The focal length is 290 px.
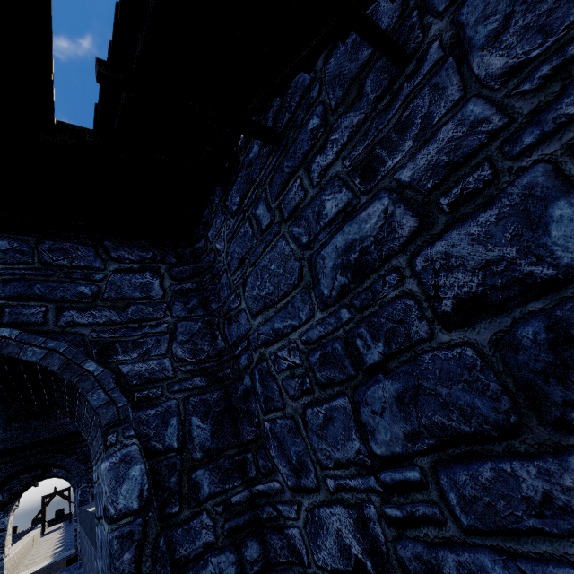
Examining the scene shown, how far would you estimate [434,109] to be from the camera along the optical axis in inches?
74.7

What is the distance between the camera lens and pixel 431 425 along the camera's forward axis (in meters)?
1.94

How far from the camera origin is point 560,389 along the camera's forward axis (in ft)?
4.69

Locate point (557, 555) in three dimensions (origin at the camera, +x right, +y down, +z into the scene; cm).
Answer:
(136, 136, 145)

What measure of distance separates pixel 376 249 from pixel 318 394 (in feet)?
4.89

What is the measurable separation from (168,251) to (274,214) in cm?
253

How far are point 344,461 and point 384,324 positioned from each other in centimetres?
132

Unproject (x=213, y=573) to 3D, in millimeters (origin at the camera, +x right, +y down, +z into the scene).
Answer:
(-796, 3122, 3127)

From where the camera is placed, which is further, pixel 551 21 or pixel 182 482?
pixel 182 482

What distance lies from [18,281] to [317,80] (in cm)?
419

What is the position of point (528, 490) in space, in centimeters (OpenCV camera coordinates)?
(129, 109, 154)

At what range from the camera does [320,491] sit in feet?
9.16

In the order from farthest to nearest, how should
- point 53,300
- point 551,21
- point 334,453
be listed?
point 53,300 → point 334,453 → point 551,21

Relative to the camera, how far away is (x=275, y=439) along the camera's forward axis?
3377 millimetres

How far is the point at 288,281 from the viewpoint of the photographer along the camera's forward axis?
10.3 ft

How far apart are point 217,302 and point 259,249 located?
1408 millimetres

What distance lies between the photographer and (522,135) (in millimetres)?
1538

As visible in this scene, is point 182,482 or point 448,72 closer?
point 448,72

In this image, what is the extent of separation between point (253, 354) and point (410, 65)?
328 cm

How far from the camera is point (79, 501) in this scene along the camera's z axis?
1102 centimetres

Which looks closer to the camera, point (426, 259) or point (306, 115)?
point (426, 259)

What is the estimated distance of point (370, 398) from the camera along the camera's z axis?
2.32 meters

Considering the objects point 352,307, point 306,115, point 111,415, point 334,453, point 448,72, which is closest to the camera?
point 448,72
